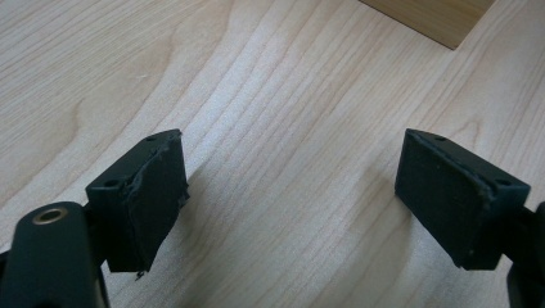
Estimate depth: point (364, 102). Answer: roughly 4.6 in
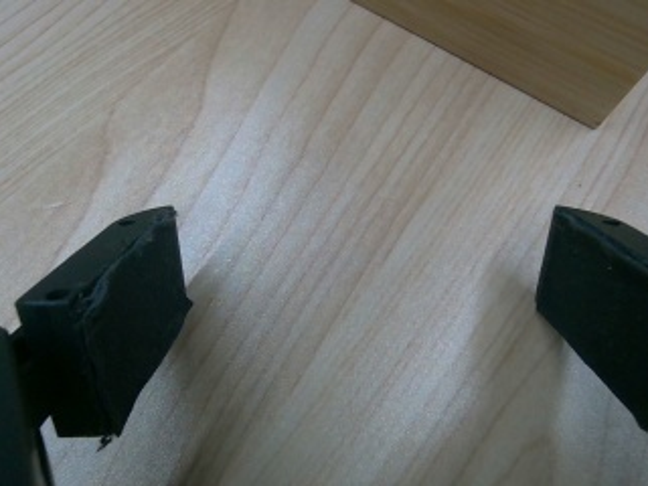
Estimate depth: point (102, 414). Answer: roughly 2.5 in
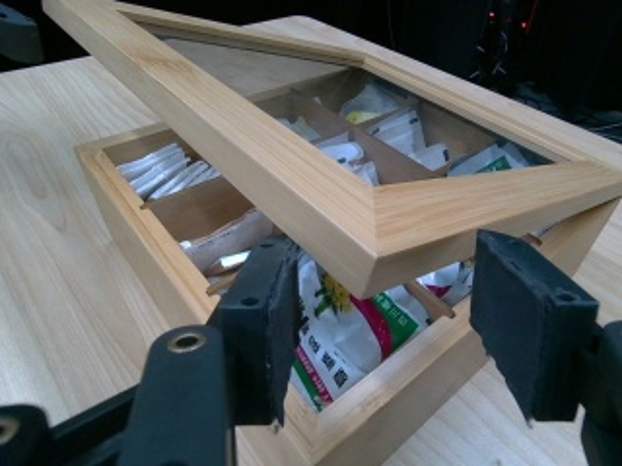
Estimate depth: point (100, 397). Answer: roughly 8.9 in
